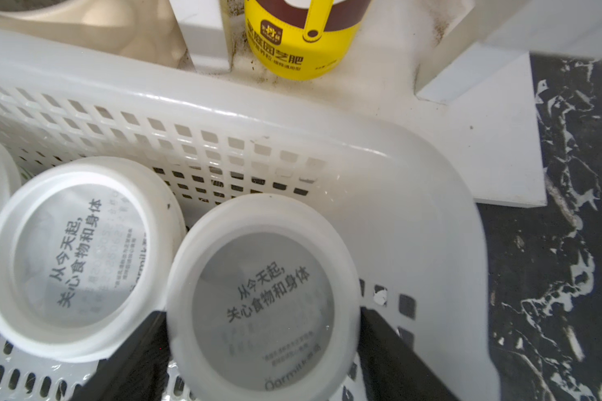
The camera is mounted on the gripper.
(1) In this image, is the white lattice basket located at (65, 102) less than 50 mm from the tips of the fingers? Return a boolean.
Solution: False
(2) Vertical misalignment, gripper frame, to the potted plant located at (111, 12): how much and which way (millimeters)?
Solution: Go 91 mm up.
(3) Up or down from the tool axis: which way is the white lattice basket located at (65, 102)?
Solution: In the gripper frame, the vertical direction toward the white lattice basket located at (65, 102) is up.
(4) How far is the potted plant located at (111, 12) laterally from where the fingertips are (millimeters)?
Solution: 66 mm to the left to line up with the potted plant located at (111, 12).
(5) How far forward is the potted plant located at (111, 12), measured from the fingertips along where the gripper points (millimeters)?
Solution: 68 mm ahead.
